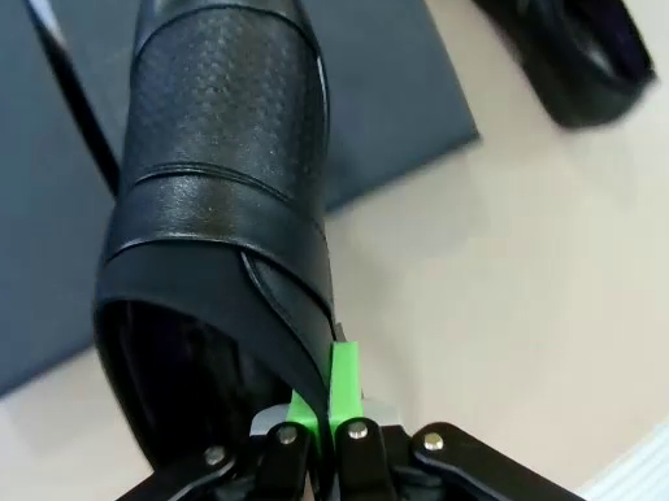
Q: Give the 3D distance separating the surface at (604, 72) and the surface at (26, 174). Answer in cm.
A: 39
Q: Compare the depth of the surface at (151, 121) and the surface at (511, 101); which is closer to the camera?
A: surface at (151, 121)
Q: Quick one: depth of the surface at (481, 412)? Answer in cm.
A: 36
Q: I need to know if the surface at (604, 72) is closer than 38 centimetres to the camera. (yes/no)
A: yes
